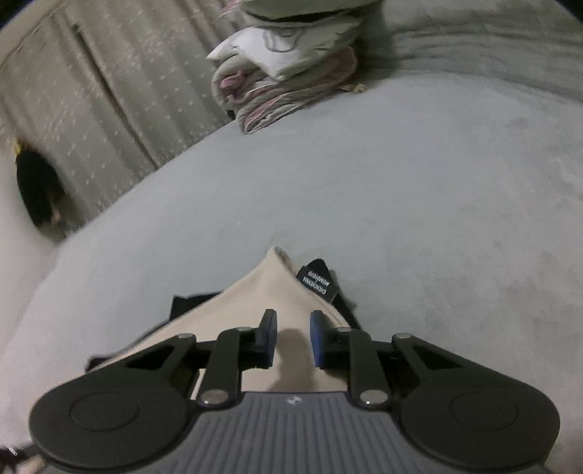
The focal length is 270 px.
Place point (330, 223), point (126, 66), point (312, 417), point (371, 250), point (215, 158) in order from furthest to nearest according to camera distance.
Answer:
point (126, 66)
point (215, 158)
point (330, 223)
point (371, 250)
point (312, 417)

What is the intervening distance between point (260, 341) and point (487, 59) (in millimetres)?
630

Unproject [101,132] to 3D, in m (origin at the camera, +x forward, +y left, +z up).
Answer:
(1.921, 1.806, 1.125)

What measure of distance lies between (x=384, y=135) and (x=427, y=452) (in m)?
0.45

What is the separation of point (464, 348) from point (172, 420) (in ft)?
0.55

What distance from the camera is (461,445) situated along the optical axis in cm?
3.5

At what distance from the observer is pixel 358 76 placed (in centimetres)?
77.0

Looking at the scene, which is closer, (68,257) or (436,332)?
(436,332)

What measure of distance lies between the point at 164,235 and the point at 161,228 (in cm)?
4.8

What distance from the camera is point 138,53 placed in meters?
1.65

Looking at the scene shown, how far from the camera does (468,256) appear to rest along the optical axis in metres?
0.19

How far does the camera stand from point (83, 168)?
79.38 inches

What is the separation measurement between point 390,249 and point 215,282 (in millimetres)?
200

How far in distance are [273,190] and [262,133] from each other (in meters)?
0.46

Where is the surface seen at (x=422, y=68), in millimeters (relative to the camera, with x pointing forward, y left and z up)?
(533, -343, 480)

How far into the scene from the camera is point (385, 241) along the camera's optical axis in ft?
0.80

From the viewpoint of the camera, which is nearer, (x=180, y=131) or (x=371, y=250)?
(x=371, y=250)

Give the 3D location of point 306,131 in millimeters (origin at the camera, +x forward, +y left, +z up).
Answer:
(592, -34, 280)

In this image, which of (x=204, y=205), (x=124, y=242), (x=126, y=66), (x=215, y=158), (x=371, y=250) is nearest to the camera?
(x=371, y=250)

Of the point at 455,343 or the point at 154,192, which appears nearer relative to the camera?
the point at 455,343

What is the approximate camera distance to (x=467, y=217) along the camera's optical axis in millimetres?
214

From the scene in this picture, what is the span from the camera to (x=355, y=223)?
28.1 centimetres

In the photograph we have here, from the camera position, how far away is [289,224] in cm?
33.7
